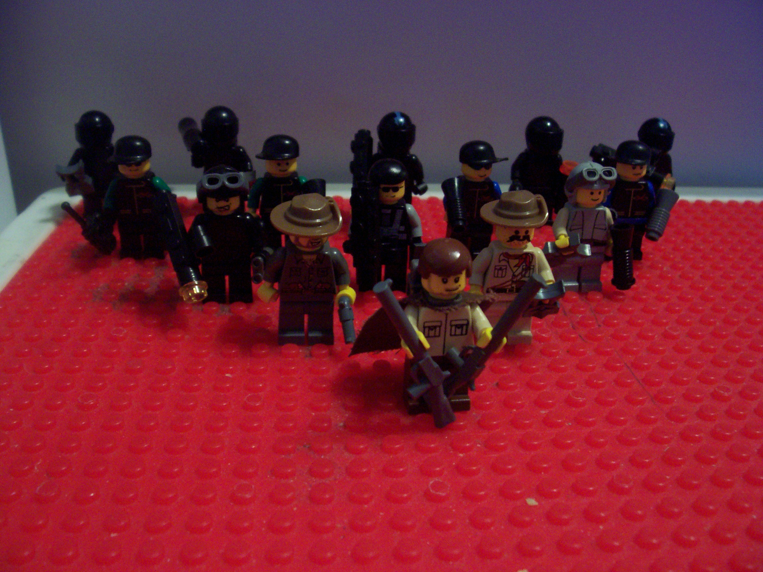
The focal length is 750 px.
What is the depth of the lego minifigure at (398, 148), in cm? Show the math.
Opposite edges: (390, 112), (409, 203)
Actual span ~ 3.5 cm
Apparent span = sqrt((409 - 390)**2 + (203 - 112)**2) = 93 px
Depth = focal length * actual span / apparent span = 750 * 3.5 / 93 = 28.2 cm
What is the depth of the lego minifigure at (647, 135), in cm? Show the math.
Opposite edges: (590, 155), (670, 155)
Actual span ~ 3.2 cm
Apparent span = 670 - 590 = 80 px
Depth = focal length * actual span / apparent span = 750 * 3.2 / 80 = 30.0 cm
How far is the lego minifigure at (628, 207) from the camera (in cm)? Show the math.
Opposite edges: (650, 150), (633, 258)
Actual span ~ 3.8 cm
Apparent span = sqrt((650 - 633)**2 + (258 - 150)**2) = 109 px
Depth = focal length * actual span / apparent span = 750 * 3.8 / 109 = 26.1 cm
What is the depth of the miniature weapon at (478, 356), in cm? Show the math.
Opposite edges: (443, 385), (545, 283)
Actual span ~ 3.2 cm
Apparent span = sqrt((545 - 443)**2 + (385 - 283)**2) = 144 px
Depth = focal length * actual span / apparent span = 750 * 3.2 / 144 = 16.7 cm
